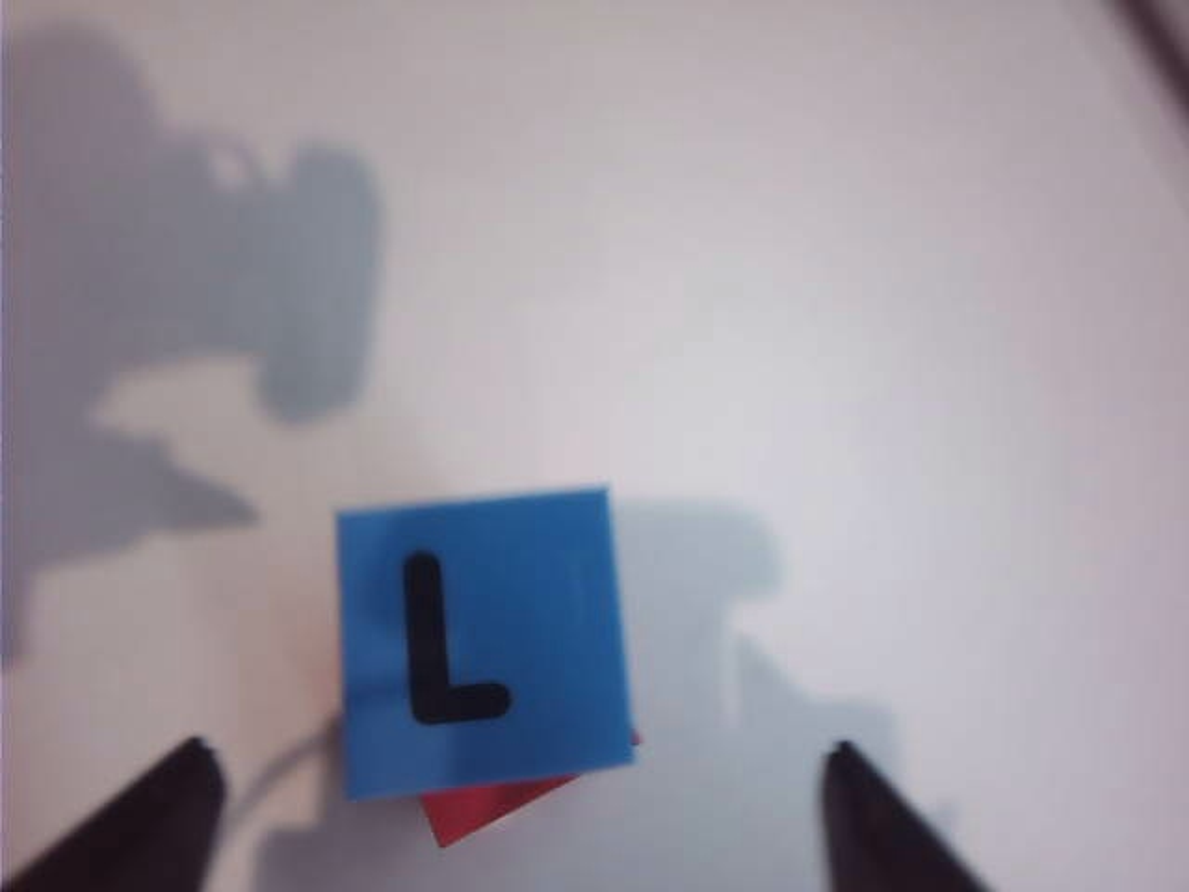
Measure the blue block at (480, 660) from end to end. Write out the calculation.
Actual size ≈ 4.7 cm
Opposite edges: (466, 503), (491, 782)
Apparent size = √((491 - 466)² + (782 - 503)²) = 280 px
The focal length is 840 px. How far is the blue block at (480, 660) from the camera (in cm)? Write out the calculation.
Distance = focal length × actual size / apparent size = 840 × 4.7 / 280 = 14.1 cm
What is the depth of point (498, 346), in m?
0.264
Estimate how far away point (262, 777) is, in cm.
23.0
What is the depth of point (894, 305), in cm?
27.9
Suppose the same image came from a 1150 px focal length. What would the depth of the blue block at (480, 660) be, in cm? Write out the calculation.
Distance = focal length × actual size / apparent size = 1150 × 4.7 / 280 = 19.3 cm
